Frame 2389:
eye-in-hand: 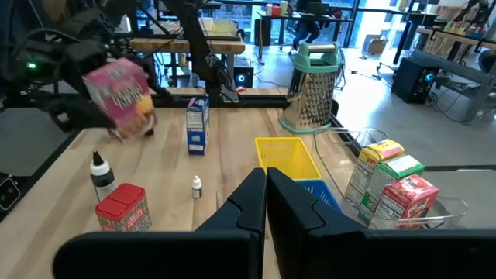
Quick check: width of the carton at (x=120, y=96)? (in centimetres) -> approximately 8.4 centimeters
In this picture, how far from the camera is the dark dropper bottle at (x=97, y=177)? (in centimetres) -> approximately 41.4 centimeters
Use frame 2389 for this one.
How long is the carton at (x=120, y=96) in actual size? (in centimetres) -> approximately 12.4 centimeters
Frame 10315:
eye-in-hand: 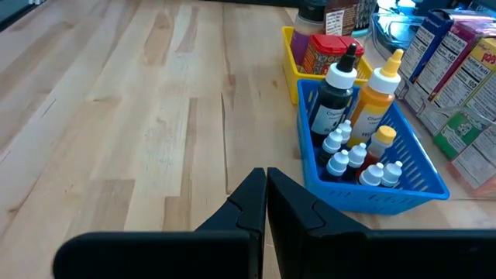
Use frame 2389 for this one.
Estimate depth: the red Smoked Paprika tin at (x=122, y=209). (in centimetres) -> approximately 35.7 centimeters
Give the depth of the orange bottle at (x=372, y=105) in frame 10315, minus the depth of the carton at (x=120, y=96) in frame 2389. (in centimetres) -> -12.2 centimeters
